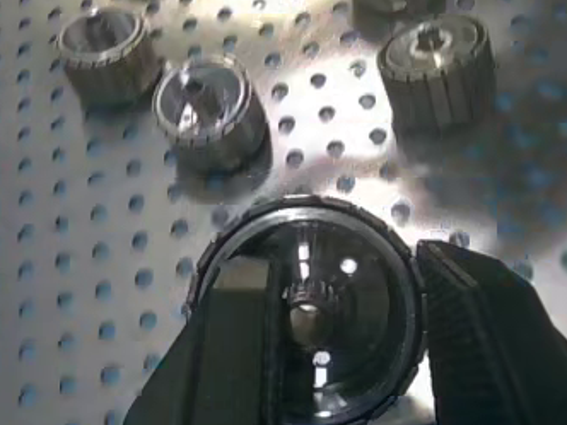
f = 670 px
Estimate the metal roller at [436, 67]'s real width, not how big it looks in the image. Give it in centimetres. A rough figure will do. roughly 4 cm
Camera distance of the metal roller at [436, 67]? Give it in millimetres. roughly 219 mm
